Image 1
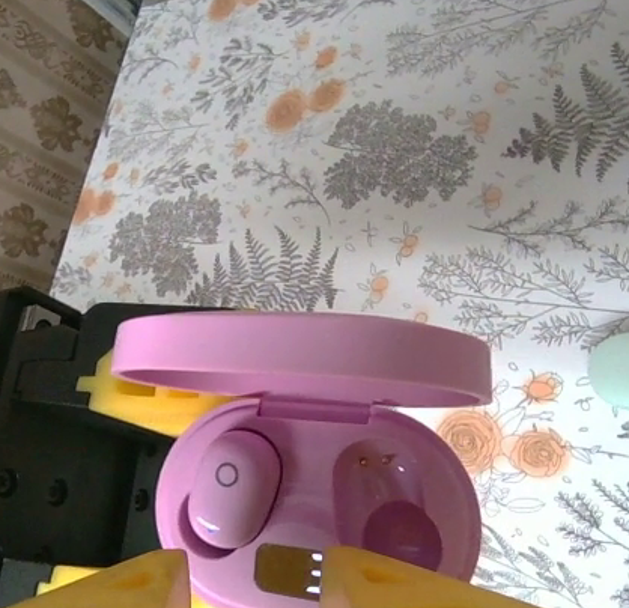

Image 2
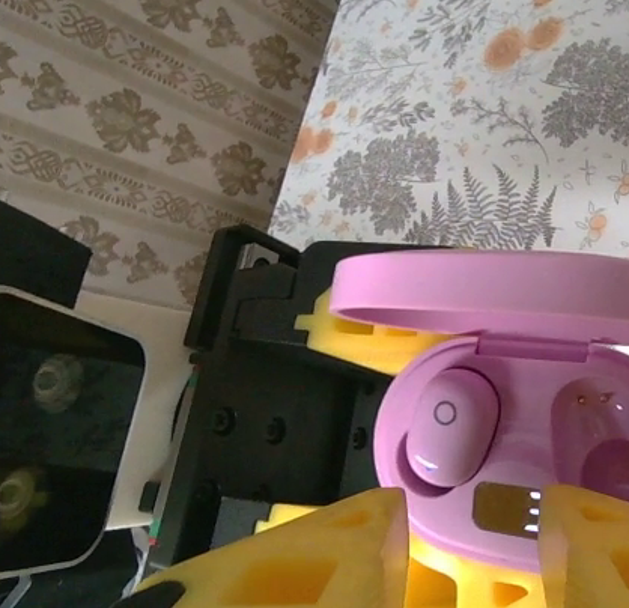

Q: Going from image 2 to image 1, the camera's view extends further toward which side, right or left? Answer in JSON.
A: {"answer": "right"}
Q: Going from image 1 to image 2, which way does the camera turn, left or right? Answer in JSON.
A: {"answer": "left"}
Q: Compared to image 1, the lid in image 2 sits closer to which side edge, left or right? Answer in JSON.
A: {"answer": "right"}
